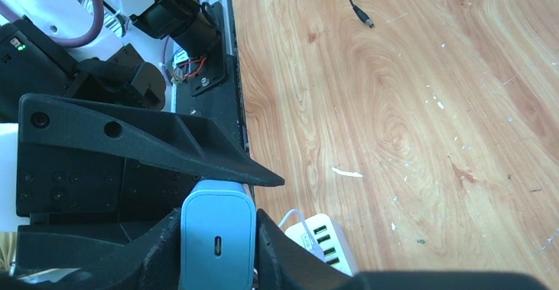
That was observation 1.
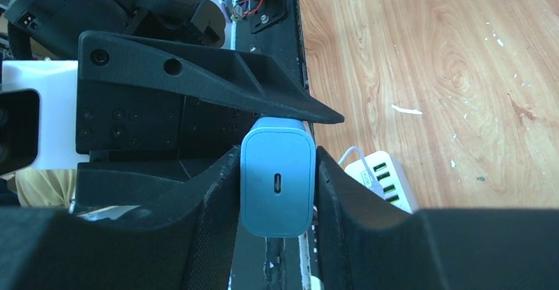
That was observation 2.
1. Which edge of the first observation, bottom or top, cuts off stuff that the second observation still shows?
bottom
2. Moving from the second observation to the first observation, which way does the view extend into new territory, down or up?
up
